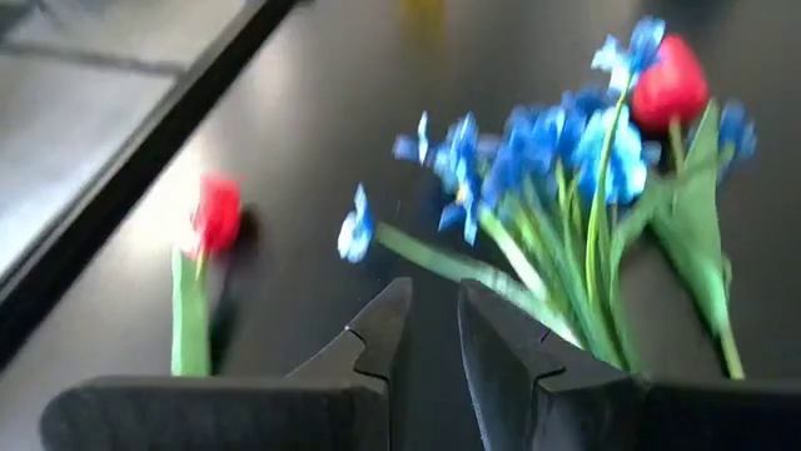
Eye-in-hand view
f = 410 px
Query: Would a 0.7 inches slot accommodate the red tulip near column 671, row 89 widthwise? Return a boolean.
Result: false
Query: How far does the camera sit from the red tulip near column 671, row 89, in inches? Leave out the unit.
Result: 8.1
